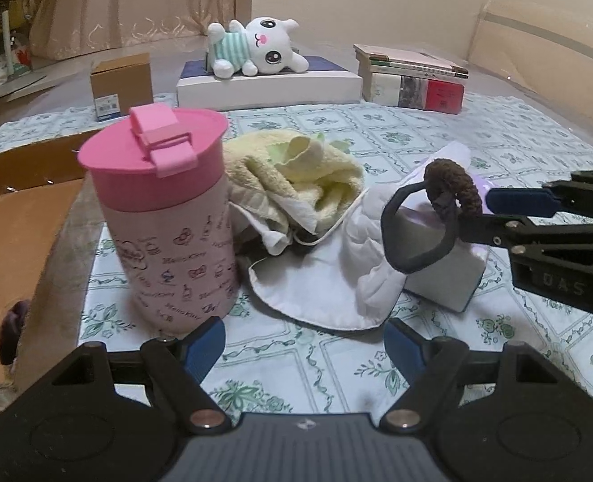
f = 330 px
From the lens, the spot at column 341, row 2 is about 123.2 cm away.
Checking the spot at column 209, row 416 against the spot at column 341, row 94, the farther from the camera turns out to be the spot at column 341, row 94.
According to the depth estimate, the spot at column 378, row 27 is 134.2 cm from the camera.
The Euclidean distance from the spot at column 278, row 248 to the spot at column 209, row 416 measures 19.3 cm.
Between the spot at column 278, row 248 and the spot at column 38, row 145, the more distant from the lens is the spot at column 38, row 145.
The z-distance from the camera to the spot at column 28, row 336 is 13.8 cm.
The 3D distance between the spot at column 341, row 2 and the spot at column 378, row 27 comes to 22.6 cm.
